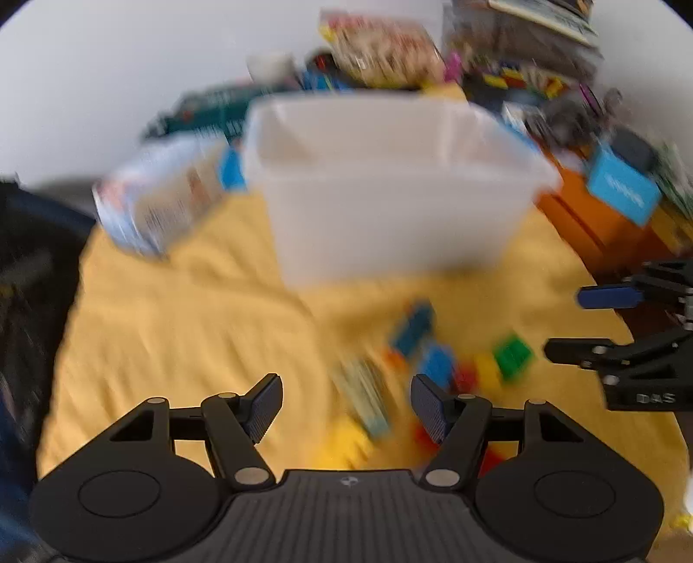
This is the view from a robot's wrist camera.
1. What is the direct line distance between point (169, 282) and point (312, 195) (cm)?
17.6
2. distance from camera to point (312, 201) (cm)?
22.1
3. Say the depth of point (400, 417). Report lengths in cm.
23.6
